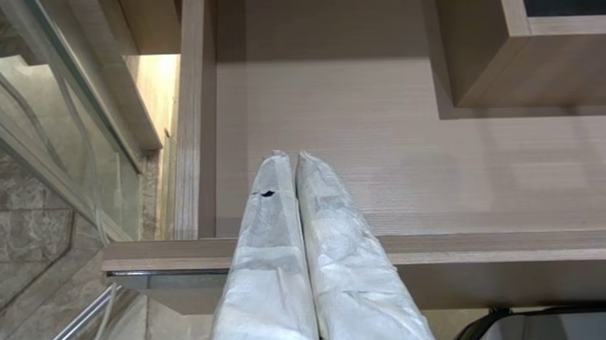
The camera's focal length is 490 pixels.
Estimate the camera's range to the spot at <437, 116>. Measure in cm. 49.6 cm
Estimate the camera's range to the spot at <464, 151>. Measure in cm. 48.6 cm
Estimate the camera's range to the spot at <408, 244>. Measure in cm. 26.9 cm
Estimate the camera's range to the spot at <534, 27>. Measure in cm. 40.8 cm
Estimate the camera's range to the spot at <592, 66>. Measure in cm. 45.4 cm
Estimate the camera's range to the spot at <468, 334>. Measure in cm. 43.4 cm
